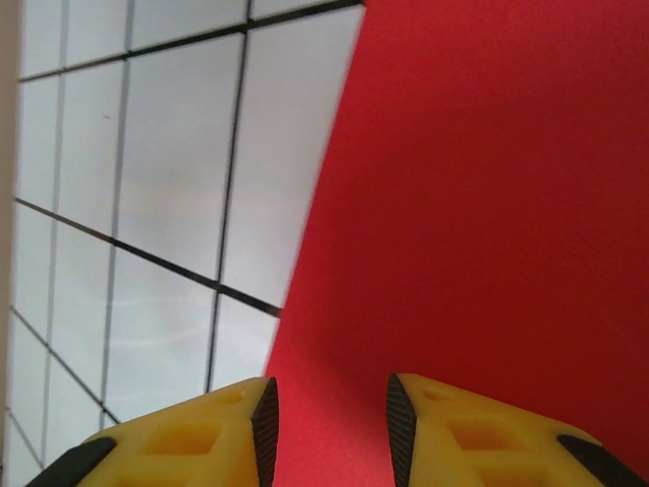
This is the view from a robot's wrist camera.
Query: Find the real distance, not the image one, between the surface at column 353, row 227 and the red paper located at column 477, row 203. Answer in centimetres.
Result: 3.4 cm
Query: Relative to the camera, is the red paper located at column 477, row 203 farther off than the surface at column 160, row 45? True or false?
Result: False
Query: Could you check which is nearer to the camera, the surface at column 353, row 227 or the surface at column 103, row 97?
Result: The surface at column 353, row 227
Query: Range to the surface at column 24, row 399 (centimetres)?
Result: 34.6 cm
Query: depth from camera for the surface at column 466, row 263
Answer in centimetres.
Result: 8.9 cm
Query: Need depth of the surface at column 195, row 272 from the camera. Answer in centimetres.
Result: 17.2 cm
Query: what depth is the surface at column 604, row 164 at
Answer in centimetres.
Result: 7.4 cm
